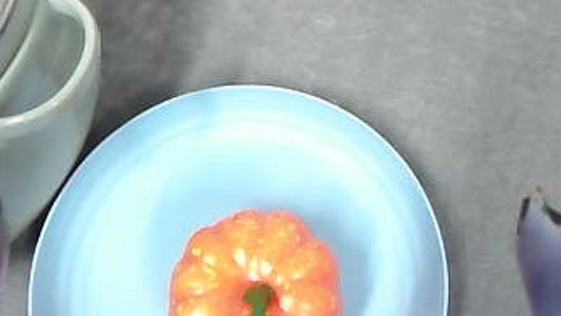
In an unaltered print of this photo, which half, left or right, should you tell a friend to check for the part of the blue plate at 131,224?
A: left
B: right
Answer:
A
To look directly at the steamer at 32,89, should a person sharing the camera's viewpoint turn right or left?
A: left
B: right
Answer:
A
If the picture were reflected across its vertical centre line, is the orange-red pumpkin at 256,298 then to the left or right of the steamer at 32,89?
A: right
B: left
Answer:
B
If the robot was trying to centre the blue plate at 131,224, did its aim overshoot to the left?
A: no
B: yes
Answer:
A
